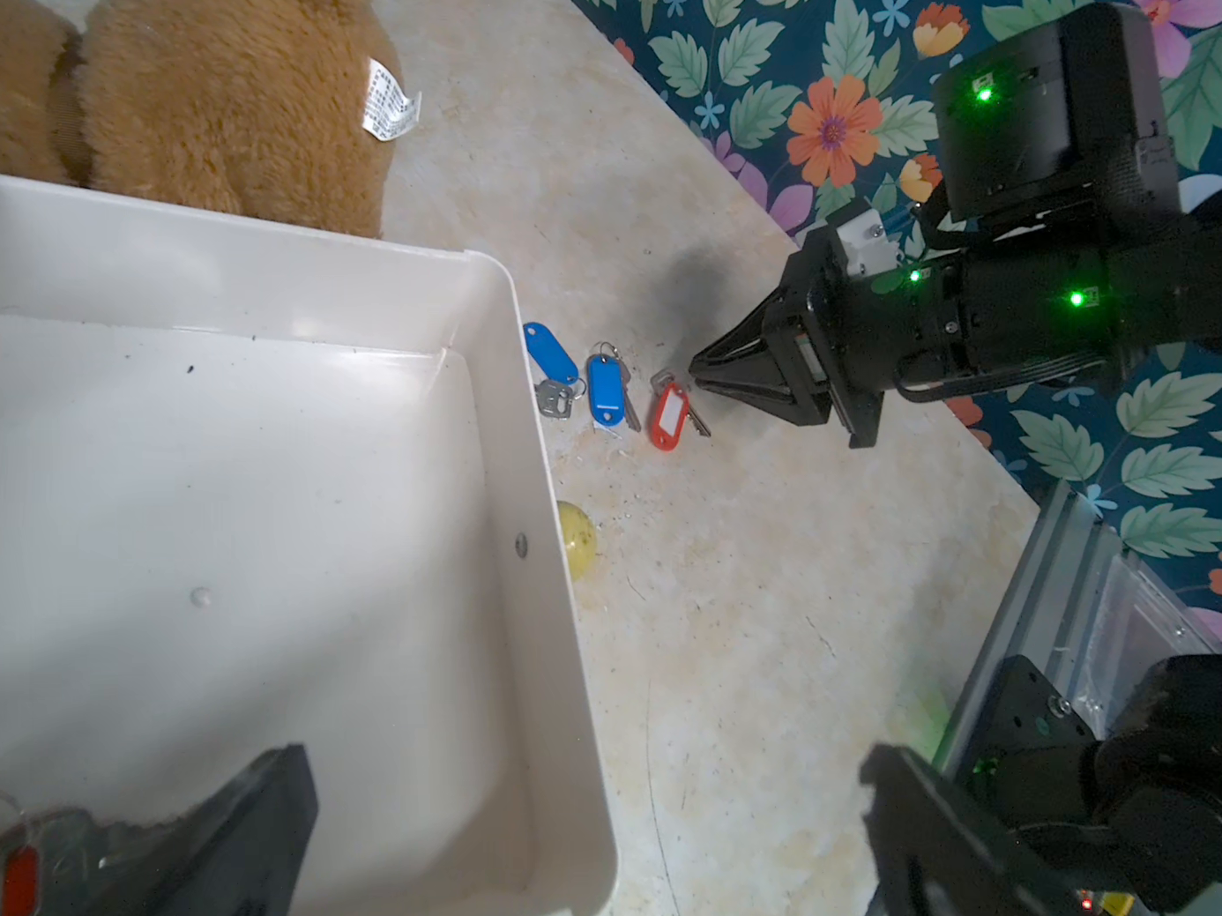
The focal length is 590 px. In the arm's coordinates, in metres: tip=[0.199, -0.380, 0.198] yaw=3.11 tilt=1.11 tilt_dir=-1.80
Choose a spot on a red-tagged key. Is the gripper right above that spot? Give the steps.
Red-tagged key: pixel (9, 882)
Going straight down, the gripper lands at: (458, 825)
Offset right in the image ≈ -0.107 m
Offset up in the image ≈ -0.014 m
Image right, in the arm's axes = (cos(yaw), sin(yaw)) = (cos(3.11), sin(3.11)) = (-1.000, 0.032)
Image up, in the arm's axes = (-sin(yaw), cos(yaw)) = (-0.032, -1.000)
Move = offset right * image right + offset up * image up = -0.107 * (-1.000, 0.032) + (-0.014) * (-0.032, -1.000) = (0.107, 0.011) m
Target = tip + move = (0.199, -0.380) + (0.107, 0.011) = (0.306, -0.369) m
Distance to move = sqrt(0.107^2 + 0.011^2) = 0.108 m
Lined up (within 0.02 m)? 0.108 >= 0.02, so no
